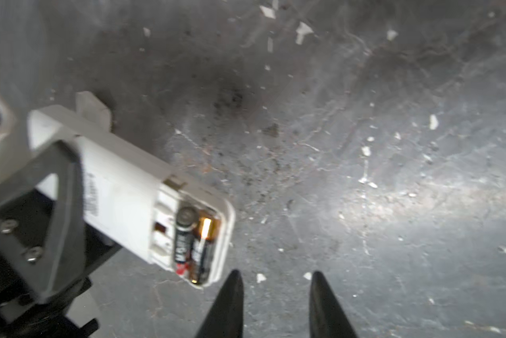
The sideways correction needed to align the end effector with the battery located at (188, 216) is 4.1 cm left.
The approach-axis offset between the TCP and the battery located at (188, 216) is 3.4 cm.
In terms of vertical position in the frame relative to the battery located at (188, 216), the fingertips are further down.
